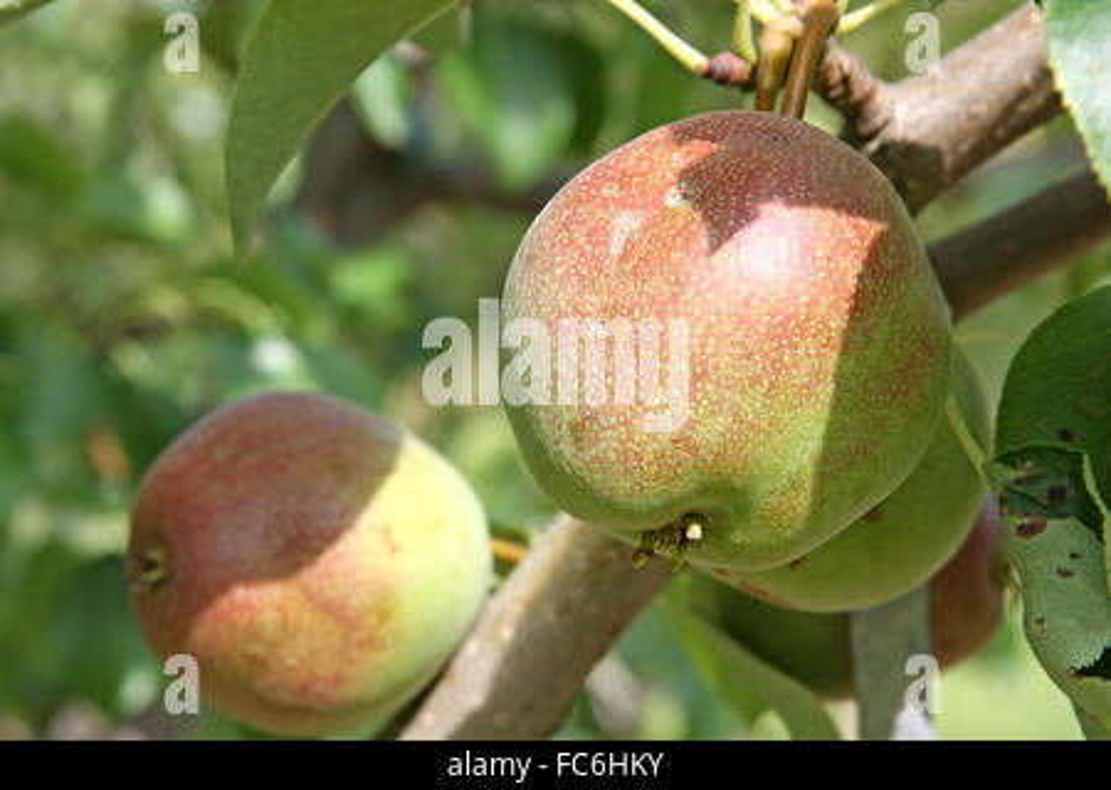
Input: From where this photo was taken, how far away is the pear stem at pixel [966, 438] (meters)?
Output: About 0.340 m
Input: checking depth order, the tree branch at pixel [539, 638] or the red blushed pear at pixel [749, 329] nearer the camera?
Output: The red blushed pear
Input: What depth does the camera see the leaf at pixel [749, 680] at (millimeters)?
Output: About 426 mm
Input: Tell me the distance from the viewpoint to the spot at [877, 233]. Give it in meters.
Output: About 0.312 m
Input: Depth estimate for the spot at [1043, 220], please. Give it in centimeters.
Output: About 38.8 cm
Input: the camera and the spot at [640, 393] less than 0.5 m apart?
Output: Yes
